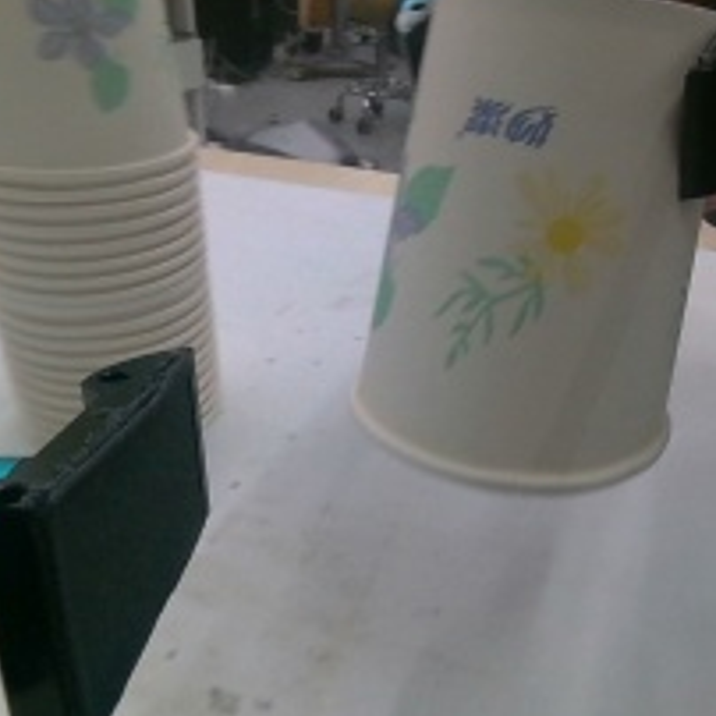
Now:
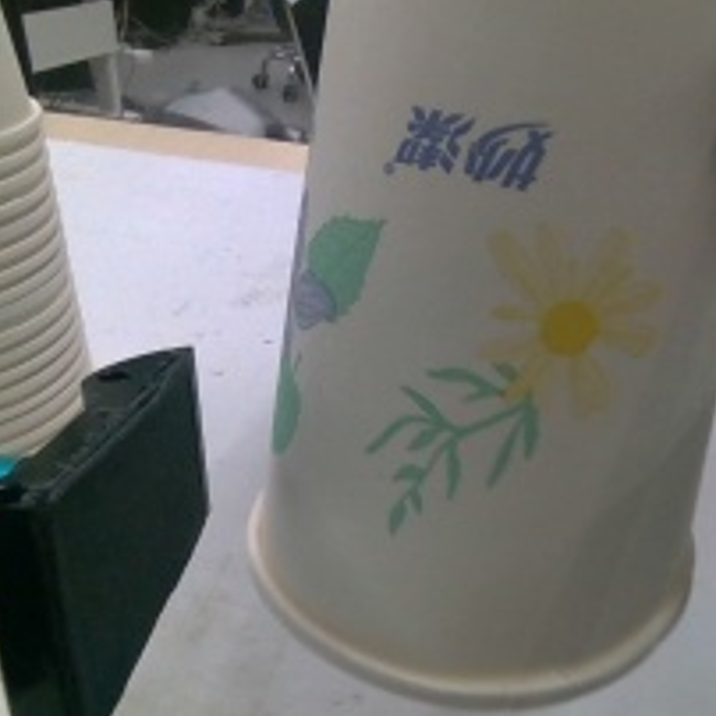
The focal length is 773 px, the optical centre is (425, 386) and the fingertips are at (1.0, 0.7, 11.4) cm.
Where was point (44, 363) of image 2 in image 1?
[186, 340]
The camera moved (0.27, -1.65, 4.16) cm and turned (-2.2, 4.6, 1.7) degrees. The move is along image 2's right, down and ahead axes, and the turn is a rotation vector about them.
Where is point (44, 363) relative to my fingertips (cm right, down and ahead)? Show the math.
In image 1: (186, 340)
Lens distortion: small
Without the rotation = (186, 340) rotated by (2.2, -4.6, -1.7) degrees = (114, 317)
Parallax in x = 114 - 44 = 70 px
Pixels from centre = 114 - 425 = -311 px
Depth = (focal length · move right - pixels from centre · move ahead) / parallax = (773 · 0.27 - (-311) · 4.16) / 70 = (208.71 - (-1293.76)) / 70 = 1502.47 / 70 = 21.5 cm
Right of the camera = (x - centre x) · depth / focal length = (44 - 425) · 21.5 / 773 = -10.6 cm
Down from the camera = (y - centre y) · depth / focal length = (363 - 386) · 21.5 / 773 = -0.6 cm
Offset = (right, down, depth) - fingertips = (-10.6, -0.6, 21.5) - (1.0, 0.7, 11.4) = (-11.6, -1.3, 10.1) cm
Between the fingers? no
